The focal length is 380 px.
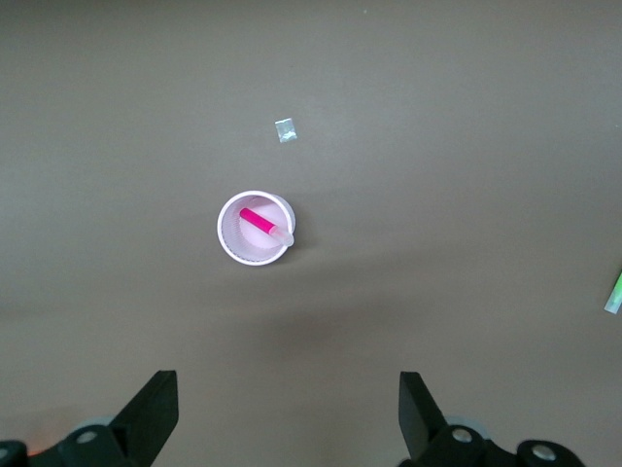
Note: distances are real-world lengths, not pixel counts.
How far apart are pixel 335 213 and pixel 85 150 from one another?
14.38 inches

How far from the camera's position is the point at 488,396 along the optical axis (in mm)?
583

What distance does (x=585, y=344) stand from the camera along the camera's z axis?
1.867 feet

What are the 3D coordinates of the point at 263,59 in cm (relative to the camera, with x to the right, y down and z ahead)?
(-6.8, -23.9, 50.5)

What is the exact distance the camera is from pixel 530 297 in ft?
1.83

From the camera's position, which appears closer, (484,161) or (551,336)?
(484,161)

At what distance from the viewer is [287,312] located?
0.56 meters

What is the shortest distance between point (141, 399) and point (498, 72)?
0.56m

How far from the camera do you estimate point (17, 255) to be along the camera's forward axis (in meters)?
0.55

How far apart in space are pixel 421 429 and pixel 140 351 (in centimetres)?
56.0

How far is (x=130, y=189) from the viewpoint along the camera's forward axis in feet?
1.76

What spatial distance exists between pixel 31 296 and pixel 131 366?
0.18m

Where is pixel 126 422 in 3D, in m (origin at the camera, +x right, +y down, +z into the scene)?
(-0.057, 0.057, 0.114)

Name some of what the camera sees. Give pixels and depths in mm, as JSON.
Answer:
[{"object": "pink cup", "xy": [228, 244], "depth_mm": 459}]

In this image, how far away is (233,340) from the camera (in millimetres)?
572

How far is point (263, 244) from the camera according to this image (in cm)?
51.6

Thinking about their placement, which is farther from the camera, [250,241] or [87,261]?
[87,261]

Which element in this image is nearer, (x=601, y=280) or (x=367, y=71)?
(x=367, y=71)
